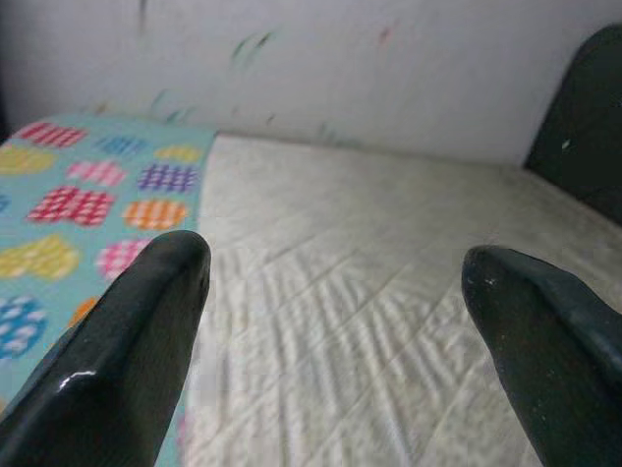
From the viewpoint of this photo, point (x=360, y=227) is 90.2 cm away.
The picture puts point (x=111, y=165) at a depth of 93.3 cm.
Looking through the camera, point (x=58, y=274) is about 60.9 cm away.
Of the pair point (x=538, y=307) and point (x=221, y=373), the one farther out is point (x=221, y=373).
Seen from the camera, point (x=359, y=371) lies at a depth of 54.7 cm.
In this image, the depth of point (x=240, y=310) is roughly 61.1 cm.
